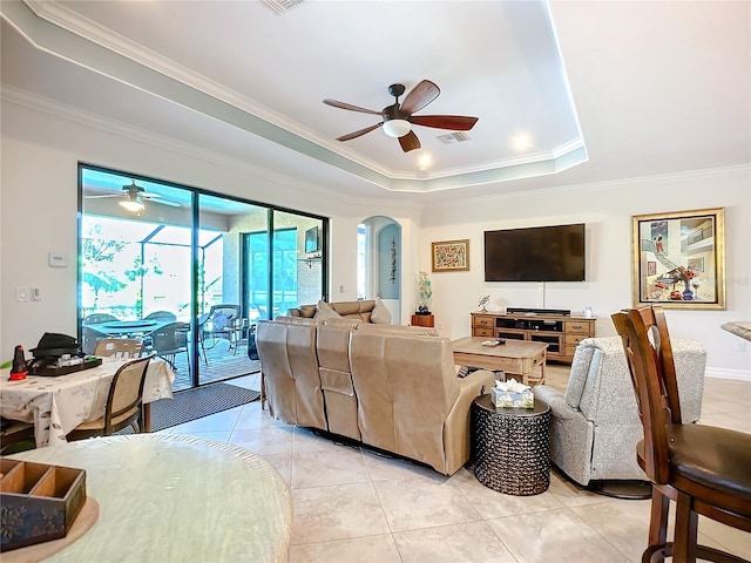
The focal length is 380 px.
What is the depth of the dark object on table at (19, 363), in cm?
210.9
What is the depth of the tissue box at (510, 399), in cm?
229.9
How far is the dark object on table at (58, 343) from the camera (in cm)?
230.3
